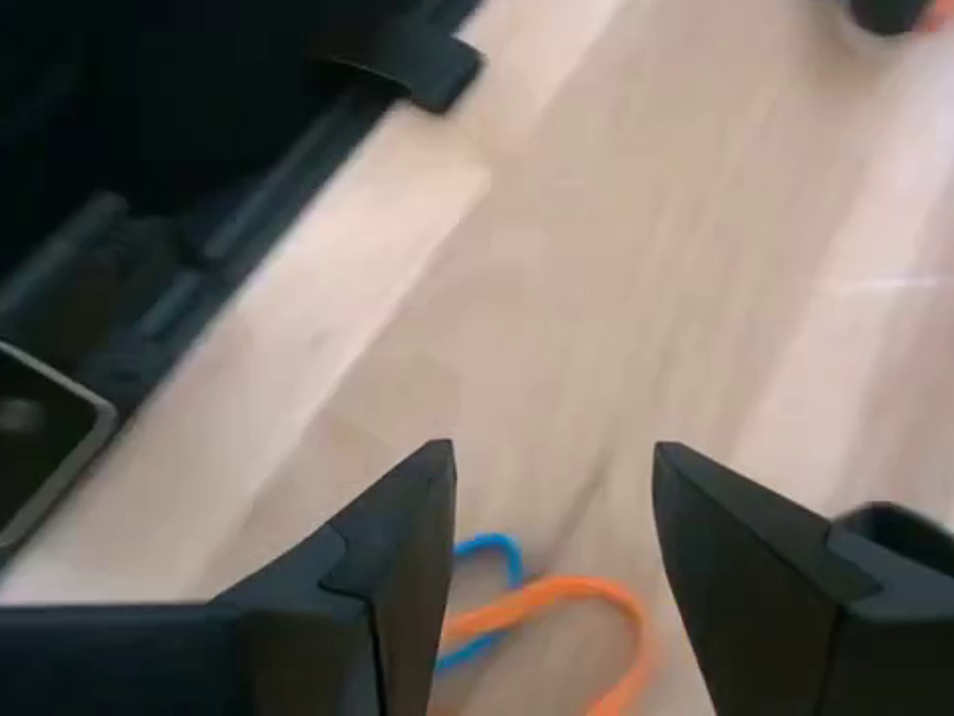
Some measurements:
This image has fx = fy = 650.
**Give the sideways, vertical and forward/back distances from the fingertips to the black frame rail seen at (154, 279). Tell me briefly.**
That's 0.103 m to the left, 0.015 m up and 0.075 m forward.

